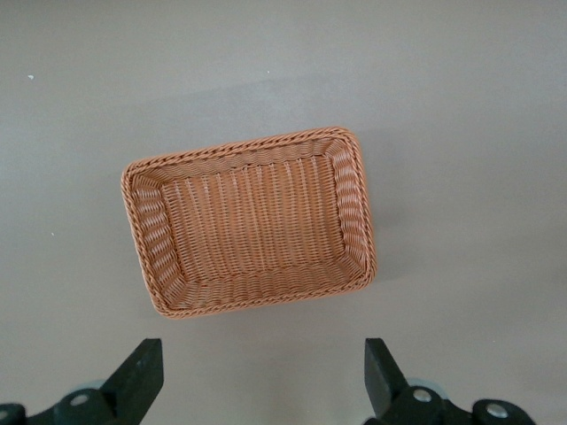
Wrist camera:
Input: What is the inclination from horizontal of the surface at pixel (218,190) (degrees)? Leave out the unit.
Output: 0
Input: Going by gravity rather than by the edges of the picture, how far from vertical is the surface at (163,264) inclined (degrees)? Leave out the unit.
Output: 22
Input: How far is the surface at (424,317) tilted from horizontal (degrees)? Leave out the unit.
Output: 0
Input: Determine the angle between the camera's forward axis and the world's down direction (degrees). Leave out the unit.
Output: 8
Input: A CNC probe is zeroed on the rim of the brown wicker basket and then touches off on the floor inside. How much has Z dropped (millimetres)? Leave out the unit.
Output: 59
